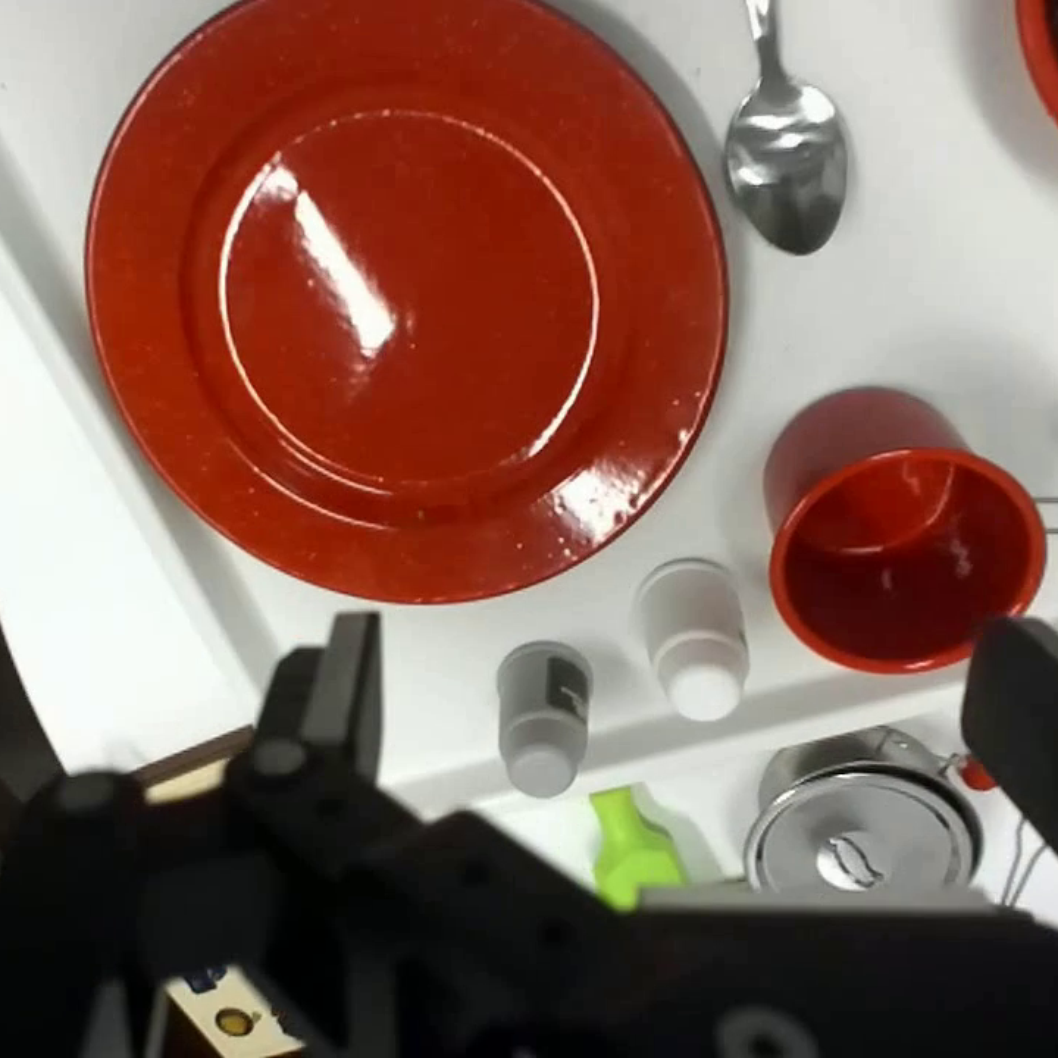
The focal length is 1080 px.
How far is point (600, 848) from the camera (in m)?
0.567
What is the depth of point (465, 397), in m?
0.459
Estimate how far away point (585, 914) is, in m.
0.087
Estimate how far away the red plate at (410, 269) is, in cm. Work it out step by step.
Actual size ≈ 25.9 cm
Opposite edges: (88, 301), (725, 301)
Size in the image = 725 − 88 = 637 px
Depth = focal length × actual size / size in the image = 1080 × 25.9 / 637 = 43.9 cm
